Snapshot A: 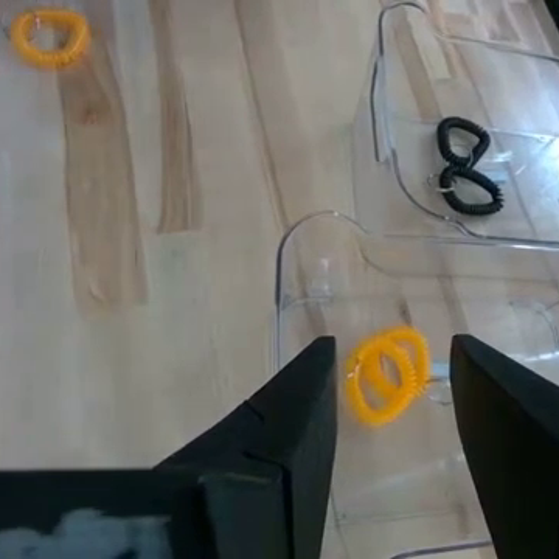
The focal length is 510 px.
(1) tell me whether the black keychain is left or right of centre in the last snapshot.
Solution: right
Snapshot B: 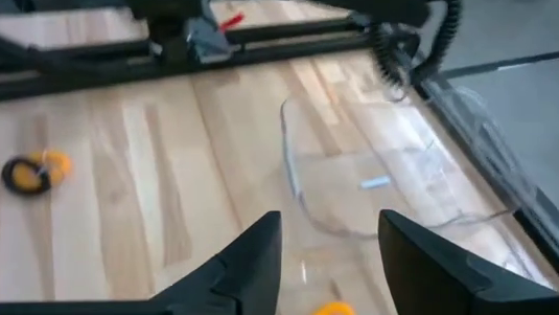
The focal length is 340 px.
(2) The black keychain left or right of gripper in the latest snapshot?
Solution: left
